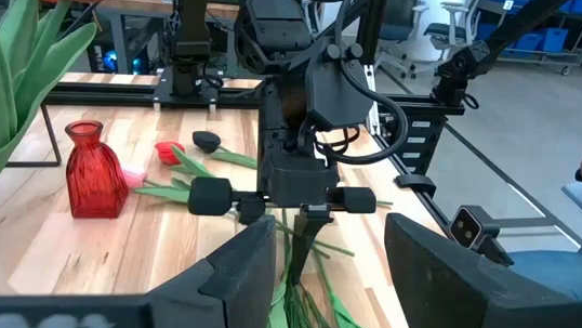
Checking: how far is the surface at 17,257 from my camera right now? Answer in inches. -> 14.5 in
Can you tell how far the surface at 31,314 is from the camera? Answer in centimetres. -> 3.5 cm
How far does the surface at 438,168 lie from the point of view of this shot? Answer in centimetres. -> 235.6 cm
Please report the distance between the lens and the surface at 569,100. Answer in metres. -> 3.846 m
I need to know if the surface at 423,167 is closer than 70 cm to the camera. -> no
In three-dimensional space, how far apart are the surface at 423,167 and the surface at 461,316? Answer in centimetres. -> 88.0 cm
